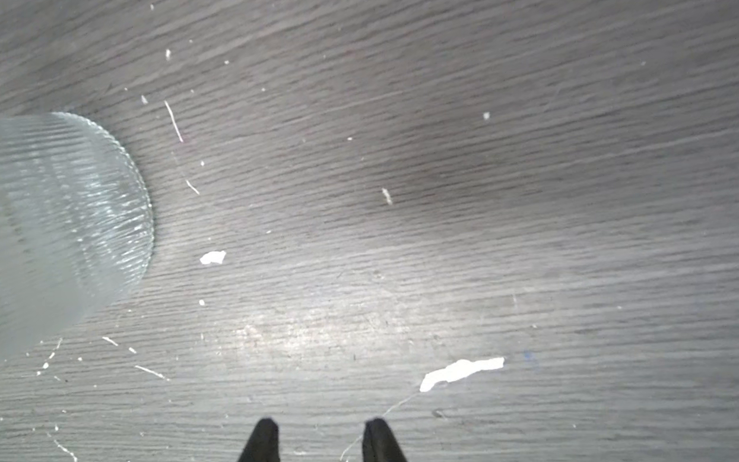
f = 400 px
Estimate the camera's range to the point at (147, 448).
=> 21.4 cm
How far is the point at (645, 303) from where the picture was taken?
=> 14.5 cm
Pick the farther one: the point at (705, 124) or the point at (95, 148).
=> The point at (95, 148)
